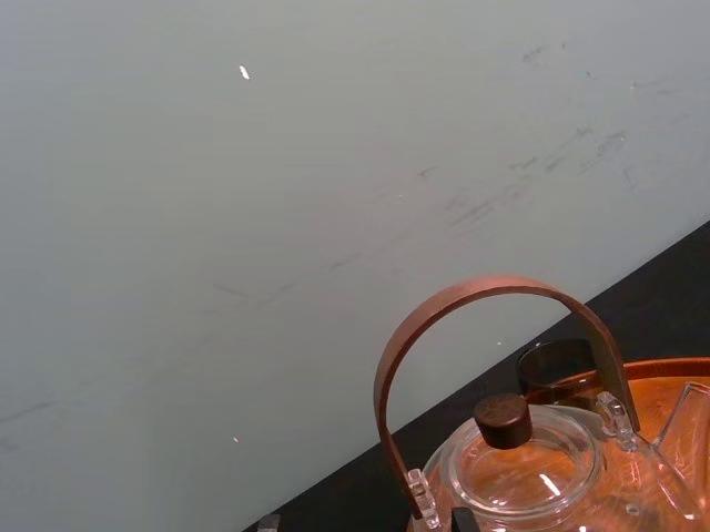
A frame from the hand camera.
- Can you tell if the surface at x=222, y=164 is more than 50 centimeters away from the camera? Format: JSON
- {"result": false}
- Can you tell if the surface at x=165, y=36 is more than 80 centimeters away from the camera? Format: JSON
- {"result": false}
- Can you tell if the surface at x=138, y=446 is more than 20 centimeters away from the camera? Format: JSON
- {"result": true}
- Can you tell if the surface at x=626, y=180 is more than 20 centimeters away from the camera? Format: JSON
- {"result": true}
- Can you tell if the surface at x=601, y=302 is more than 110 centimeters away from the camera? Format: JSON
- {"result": false}
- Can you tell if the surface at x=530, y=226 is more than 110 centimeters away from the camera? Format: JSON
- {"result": false}
